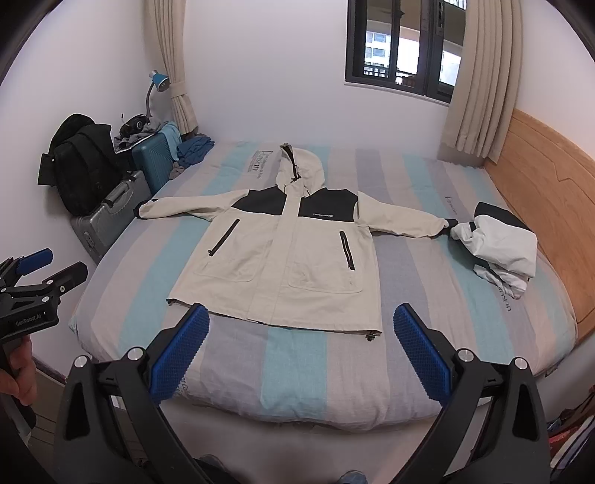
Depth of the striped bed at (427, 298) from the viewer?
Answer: about 60.3 cm
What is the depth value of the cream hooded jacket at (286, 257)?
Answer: about 70.7 cm
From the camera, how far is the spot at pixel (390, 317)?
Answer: about 56.3 cm
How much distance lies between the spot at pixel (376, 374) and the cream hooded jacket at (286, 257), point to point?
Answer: about 43.0 cm
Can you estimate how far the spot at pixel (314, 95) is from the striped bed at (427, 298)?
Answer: about 121.0 cm
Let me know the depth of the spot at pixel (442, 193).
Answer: about 102.9 cm
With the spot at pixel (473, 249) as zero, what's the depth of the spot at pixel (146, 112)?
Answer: about 45.8 cm
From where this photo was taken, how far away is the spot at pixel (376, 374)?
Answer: about 45.3 cm
